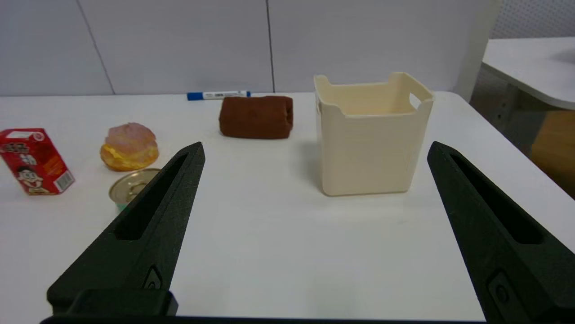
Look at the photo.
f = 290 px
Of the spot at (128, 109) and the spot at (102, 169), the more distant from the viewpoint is the spot at (128, 109).
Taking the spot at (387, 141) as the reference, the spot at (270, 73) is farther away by 0.35 m.
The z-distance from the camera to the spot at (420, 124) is 0.30 m.
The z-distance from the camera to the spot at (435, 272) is 0.27 m.
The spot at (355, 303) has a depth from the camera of 0.25 m.
